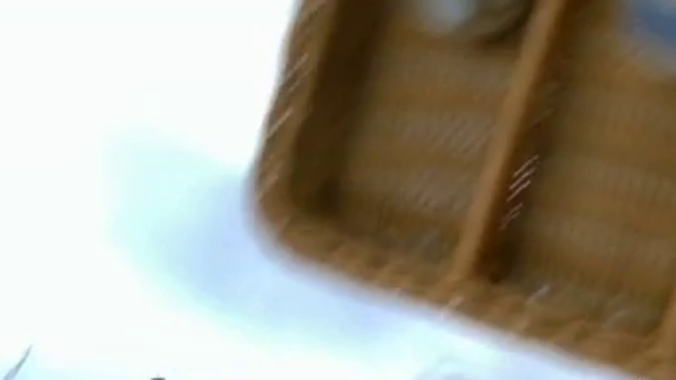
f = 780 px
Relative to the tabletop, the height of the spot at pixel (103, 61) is 0.000 metres.
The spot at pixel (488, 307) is 0.060 metres above the tabletop.
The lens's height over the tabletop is 0.368 metres.
